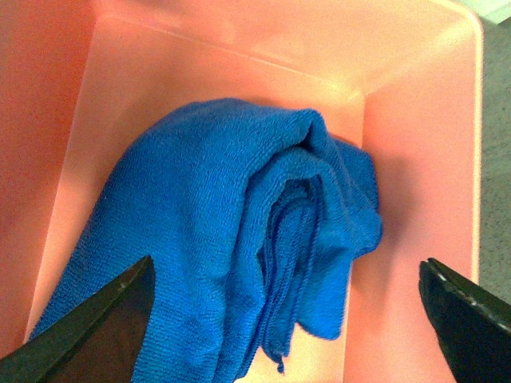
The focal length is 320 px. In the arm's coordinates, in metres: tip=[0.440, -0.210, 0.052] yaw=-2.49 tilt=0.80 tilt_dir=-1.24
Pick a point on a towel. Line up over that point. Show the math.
Towel: at (239, 238)
Spot straight below the gripper: (227, 266)
Error right in the image: about 0.005 m
Error up in the image: about 0.014 m
Image right, in the arm's axes = (cos(yaw), sin(yaw)) = (cos(-2.49), sin(-2.49)) = (-0.795, -0.606)
Image up, in the arm's axes = (-sin(yaw), cos(yaw)) = (0.606, -0.795)
Move = error right * image right + error up * image up = 0.005 * (-0.795, -0.606) + 0.014 * (0.606, -0.795) = (0.005, -0.014) m
Target = tip + move = (0.440, -0.210) + (0.005, -0.014) = (0.445, -0.224) m
Length of the move = sqrt(0.005^2 + (-0.014)^2) = 0.015 m
Lined up to begin with (within 0.02 m)? 0.015 < 0.02, so yes
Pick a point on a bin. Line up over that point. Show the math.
Bin: at (415, 191)
Spot straight below the gripper: (227, 266)
Error right in the image: about 0.120 m
Error up in the image: about 0.049 m
Image right, in the arm's axes = (cos(yaw), sin(yaw)) = (cos(-2.49), sin(-2.49)) = (-0.795, -0.606)
Image up, in the arm's axes = (-sin(yaw), cos(yaw)) = (0.606, -0.795)
Move = error right * image right + error up * image up = 0.120 * (-0.795, -0.606) + 0.049 * (0.606, -0.795) = (-0.066, -0.112) m
Target = tip + move = (0.440, -0.210) + (-0.066, -0.112) = (0.374, -0.322) m
Length of the move = sqrt((-0.066)^2 + (-0.112)^2) = 0.130 m
Lined up to begin with (within 0.02 m)? 0.130 >= 0.02, so no
